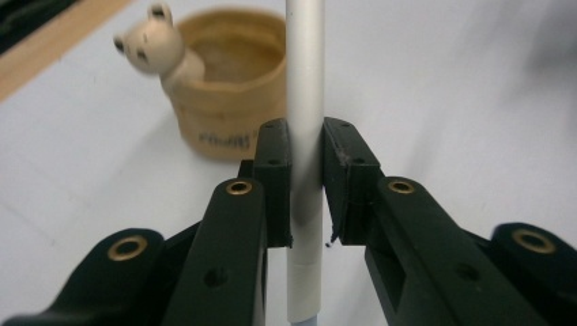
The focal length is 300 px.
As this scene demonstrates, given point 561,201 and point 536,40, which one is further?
point 536,40

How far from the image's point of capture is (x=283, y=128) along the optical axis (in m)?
0.101

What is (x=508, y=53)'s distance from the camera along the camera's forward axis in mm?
245

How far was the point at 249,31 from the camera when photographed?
184 millimetres

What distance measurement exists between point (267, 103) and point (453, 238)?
0.120 meters

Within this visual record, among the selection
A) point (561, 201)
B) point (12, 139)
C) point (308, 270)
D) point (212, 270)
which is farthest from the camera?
point (12, 139)

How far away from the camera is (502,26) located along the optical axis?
0.855 ft

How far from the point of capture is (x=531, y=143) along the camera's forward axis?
0.664ft

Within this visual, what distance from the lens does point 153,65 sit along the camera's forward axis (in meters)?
0.136

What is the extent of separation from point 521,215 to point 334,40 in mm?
198

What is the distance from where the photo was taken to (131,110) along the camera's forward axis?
0.810 ft

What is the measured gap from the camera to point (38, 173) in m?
0.222

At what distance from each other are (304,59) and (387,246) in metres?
0.060

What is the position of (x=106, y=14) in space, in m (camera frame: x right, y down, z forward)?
(-0.213, -0.175, 0.343)

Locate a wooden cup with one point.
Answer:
(227, 82)

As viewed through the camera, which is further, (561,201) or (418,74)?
(418,74)

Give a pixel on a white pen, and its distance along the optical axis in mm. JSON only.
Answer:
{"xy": [304, 102], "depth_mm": 94}

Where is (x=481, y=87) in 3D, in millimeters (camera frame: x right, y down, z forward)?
(151, -60, 230)

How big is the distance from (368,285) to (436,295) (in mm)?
129
